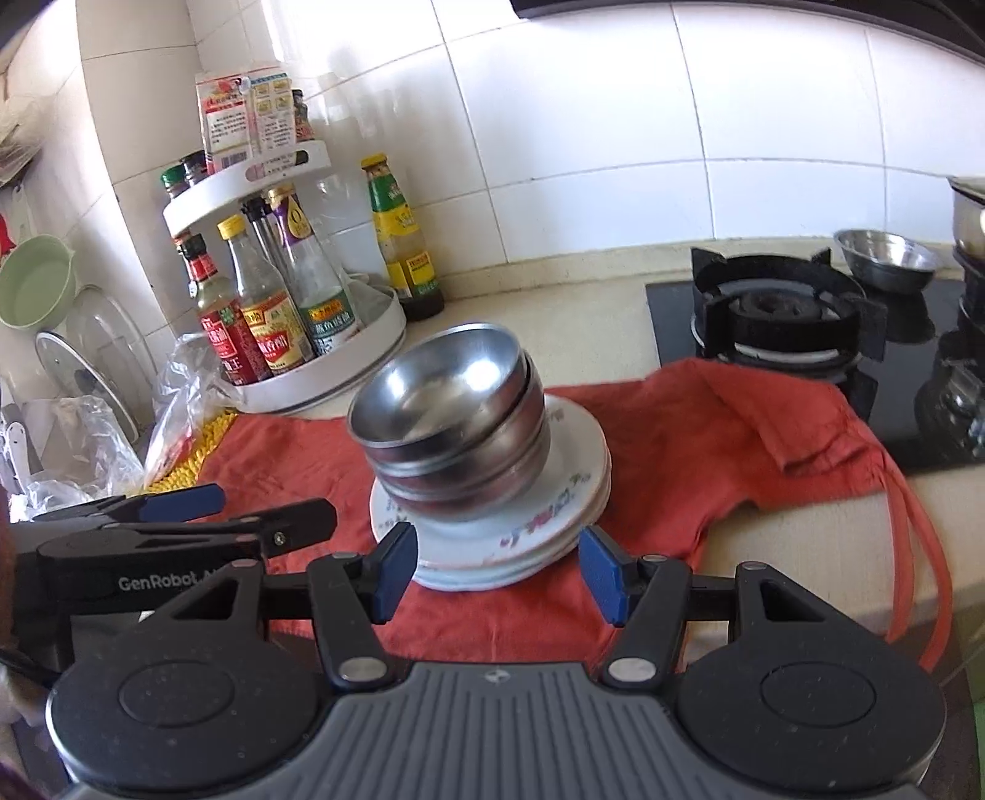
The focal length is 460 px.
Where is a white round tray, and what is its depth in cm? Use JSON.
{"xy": [337, 370], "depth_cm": 54.9}
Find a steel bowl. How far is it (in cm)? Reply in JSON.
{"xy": [453, 387], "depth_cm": 29.4}
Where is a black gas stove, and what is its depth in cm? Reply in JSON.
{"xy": [822, 328], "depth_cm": 32.9}
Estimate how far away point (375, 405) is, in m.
0.28
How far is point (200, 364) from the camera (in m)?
0.54
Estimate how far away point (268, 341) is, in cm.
50.6
